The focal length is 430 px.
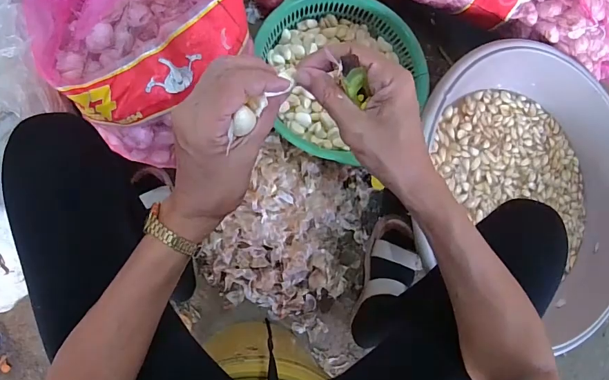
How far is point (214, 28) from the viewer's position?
511 mm

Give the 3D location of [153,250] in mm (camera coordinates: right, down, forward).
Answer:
(-114, 45, 306)

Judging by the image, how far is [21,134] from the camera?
329mm

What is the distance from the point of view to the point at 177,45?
1.657 feet

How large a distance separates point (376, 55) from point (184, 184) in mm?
173

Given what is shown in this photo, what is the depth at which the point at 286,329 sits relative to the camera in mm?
786

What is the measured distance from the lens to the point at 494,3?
697mm

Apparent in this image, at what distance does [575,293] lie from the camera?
31.17 inches

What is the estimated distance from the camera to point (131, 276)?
298mm

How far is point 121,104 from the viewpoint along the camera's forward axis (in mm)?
502

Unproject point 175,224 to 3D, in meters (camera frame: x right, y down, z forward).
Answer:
(-0.098, 0.026, 0.314)

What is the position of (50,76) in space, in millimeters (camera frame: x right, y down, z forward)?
(-315, -154, 461)

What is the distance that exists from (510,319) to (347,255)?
1.674ft

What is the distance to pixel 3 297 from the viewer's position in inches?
21.50
